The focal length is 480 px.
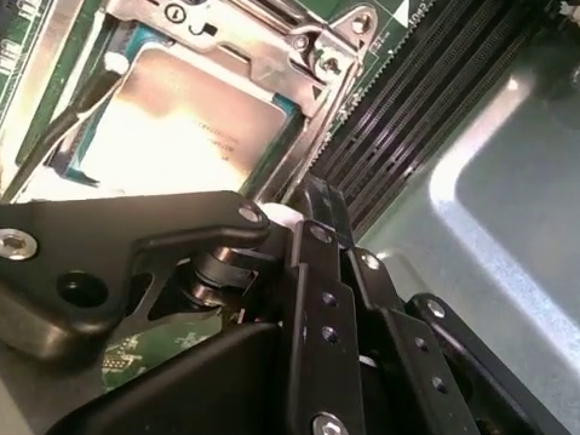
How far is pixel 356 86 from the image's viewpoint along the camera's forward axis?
14.0 centimetres

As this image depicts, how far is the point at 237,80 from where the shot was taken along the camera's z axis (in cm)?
11.8

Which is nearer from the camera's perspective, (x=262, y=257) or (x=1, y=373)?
(x=1, y=373)

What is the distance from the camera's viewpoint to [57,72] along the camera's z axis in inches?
4.05

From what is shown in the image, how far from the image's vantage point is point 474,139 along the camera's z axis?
0.564 feet

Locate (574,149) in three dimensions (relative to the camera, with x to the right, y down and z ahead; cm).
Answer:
(9.0, -2.1, 14.8)

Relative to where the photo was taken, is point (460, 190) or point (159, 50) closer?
point (159, 50)

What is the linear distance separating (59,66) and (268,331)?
0.071 meters

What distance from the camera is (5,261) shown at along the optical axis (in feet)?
0.216

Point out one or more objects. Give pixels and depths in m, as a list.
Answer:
- cpu (184, 124): 0.118 m
- bright metal socket bracket (240, 1): 0.109 m

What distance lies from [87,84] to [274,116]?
1.83 inches

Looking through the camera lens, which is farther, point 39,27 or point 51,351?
point 39,27

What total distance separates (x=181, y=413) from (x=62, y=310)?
0.069 ft

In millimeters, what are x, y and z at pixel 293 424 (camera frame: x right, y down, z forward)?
(0, 27, 62)

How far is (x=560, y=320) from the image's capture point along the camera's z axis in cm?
13.6

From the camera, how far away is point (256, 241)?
0.106 m

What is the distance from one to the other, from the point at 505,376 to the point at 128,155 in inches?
3.91

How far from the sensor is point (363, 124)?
0.487 feet
